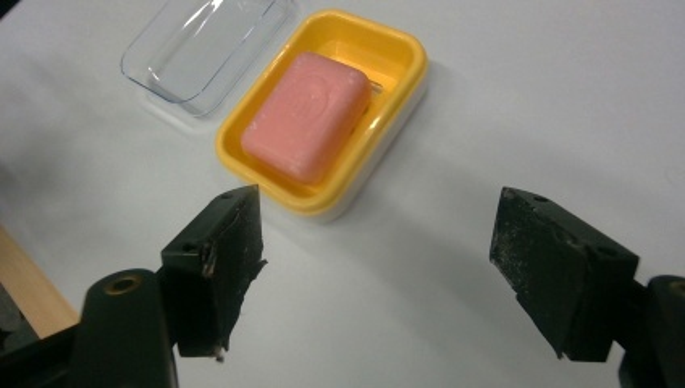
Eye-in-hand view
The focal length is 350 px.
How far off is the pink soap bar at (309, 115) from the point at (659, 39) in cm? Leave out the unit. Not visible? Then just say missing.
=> 22.0
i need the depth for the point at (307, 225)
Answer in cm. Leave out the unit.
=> 22.7
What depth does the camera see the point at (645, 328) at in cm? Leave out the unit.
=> 6.2
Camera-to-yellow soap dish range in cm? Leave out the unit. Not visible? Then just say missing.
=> 22.0
